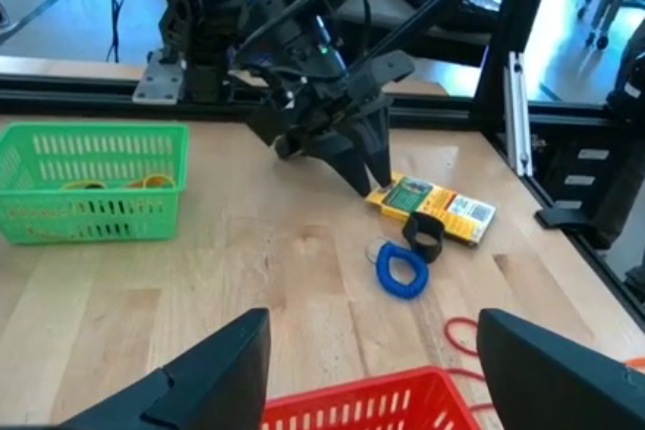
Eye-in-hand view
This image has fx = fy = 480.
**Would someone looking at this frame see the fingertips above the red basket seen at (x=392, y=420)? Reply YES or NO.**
YES

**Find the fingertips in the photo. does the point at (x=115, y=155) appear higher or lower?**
higher

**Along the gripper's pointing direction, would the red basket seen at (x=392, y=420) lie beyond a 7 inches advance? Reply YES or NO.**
NO

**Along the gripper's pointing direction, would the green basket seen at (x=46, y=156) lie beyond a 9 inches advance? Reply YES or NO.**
YES

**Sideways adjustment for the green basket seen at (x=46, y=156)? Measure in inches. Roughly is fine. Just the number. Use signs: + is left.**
11

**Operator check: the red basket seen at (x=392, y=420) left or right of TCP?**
right

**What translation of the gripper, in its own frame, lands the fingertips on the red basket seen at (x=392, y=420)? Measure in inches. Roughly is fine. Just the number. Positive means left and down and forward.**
(-1, 5, 4)

